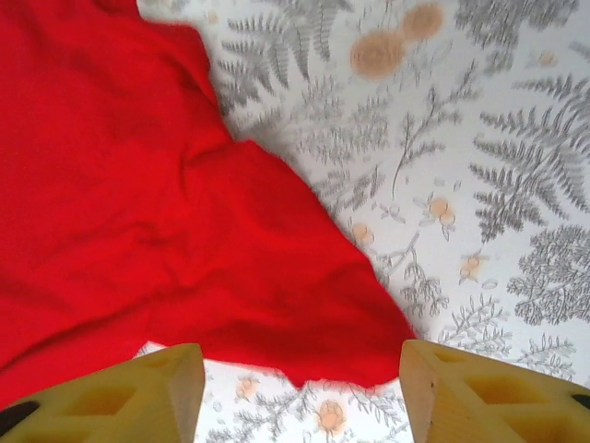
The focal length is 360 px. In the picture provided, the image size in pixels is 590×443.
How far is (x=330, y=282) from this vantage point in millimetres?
261

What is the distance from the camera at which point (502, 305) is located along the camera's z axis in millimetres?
234

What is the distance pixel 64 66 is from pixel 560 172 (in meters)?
0.443

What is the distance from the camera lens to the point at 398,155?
26.5 cm

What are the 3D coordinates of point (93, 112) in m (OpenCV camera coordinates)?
(-0.196, -0.105, 0.342)

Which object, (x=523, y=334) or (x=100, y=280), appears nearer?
(x=523, y=334)

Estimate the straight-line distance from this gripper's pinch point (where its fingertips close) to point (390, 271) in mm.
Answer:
176

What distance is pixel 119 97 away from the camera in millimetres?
335

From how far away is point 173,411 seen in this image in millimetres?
74

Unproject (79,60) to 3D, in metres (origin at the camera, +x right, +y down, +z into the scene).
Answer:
(-0.216, -0.159, 0.353)

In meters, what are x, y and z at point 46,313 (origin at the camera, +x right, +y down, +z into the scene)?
(-0.229, 0.084, 0.324)

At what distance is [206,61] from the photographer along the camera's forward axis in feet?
1.026

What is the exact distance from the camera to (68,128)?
0.350 meters

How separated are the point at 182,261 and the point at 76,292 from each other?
0.111m

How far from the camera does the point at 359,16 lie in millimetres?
288

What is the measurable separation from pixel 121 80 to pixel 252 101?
0.440 feet

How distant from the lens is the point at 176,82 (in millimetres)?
310

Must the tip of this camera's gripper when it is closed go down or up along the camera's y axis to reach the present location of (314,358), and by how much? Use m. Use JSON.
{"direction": "down", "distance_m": 0.059}

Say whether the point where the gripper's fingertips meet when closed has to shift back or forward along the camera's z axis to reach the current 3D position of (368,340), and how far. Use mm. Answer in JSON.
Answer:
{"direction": "forward", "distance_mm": 148}

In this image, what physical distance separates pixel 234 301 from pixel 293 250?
2.37 inches

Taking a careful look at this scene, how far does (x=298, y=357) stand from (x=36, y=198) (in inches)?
11.85

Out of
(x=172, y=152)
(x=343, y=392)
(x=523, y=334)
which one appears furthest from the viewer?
(x=172, y=152)

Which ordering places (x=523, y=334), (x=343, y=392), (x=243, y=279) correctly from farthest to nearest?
(x=243, y=279) → (x=343, y=392) → (x=523, y=334)

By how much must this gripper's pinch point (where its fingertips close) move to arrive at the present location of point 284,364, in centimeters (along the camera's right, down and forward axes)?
(-1.1, 6.5, 15.9)

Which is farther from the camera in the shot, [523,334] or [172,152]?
[172,152]

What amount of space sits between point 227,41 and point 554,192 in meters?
0.286
